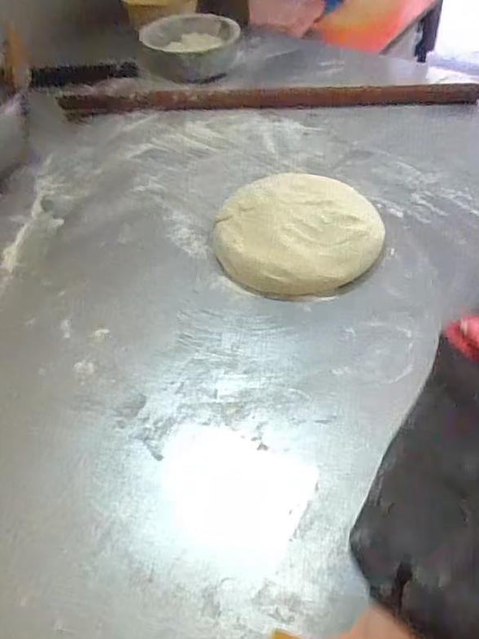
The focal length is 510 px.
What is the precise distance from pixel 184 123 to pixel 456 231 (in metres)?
0.50

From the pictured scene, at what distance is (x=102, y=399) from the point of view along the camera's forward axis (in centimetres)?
52.8

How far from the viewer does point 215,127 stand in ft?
2.83

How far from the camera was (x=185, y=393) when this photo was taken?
0.53 m

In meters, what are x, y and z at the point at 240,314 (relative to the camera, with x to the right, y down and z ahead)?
(0.002, -0.007, 0.594)

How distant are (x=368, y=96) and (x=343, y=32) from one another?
29.97 inches

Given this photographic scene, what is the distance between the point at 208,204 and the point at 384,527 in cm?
53.9

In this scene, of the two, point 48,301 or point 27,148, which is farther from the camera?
point 27,148

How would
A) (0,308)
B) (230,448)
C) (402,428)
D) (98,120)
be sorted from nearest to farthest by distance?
(402,428) < (230,448) < (0,308) < (98,120)

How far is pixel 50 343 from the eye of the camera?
0.58 metres

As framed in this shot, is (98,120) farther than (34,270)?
Yes

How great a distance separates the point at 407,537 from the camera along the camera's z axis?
0.25m

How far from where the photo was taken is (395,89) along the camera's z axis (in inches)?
35.02

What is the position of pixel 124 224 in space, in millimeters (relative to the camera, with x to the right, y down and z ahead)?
(-158, -132, 719)

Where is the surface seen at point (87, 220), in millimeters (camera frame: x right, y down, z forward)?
(-213, -140, 734)

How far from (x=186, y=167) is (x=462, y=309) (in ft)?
1.54

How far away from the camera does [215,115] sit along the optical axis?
0.89 meters

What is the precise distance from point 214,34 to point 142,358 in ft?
2.65

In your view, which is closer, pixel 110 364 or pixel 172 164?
pixel 110 364

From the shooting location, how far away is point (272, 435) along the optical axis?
0.49 m

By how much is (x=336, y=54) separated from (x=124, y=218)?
62.5cm

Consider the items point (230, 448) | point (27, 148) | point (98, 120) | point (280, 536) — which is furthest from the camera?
point (98, 120)

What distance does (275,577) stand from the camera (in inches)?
16.00
